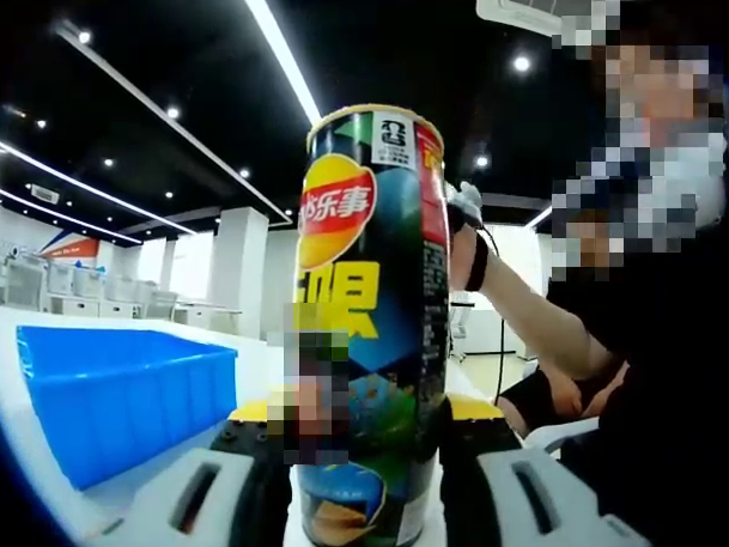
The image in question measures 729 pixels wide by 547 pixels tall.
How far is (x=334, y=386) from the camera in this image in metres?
0.069

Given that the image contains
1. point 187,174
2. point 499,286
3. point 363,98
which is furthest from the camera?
point 187,174

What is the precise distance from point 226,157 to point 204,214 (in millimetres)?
2114

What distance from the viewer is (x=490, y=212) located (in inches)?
162.03

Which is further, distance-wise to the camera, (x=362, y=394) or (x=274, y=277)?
(x=274, y=277)

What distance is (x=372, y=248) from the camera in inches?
2.96

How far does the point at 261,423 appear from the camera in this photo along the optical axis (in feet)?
0.256

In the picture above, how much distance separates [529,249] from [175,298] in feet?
18.526

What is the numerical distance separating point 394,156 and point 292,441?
10.3 centimetres

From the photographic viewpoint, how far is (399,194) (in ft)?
0.260

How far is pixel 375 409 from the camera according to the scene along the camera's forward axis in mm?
67

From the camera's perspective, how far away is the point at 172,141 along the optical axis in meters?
2.339

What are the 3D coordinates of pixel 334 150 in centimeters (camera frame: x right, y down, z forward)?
(-1.1, -4.6, 8.5)

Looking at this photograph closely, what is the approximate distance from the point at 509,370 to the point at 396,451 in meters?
3.654

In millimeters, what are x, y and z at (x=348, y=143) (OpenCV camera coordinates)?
(-6, -48, 83)

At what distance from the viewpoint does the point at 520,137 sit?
7.414ft

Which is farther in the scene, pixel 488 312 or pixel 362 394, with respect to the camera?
pixel 488 312

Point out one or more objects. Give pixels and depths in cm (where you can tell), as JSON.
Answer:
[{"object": "rectangular blue plastic box", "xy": [125, 400]}, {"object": "white table", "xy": [23, 430]}, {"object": "tall cylindrical chip container", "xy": [370, 310], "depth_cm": 7.2}]
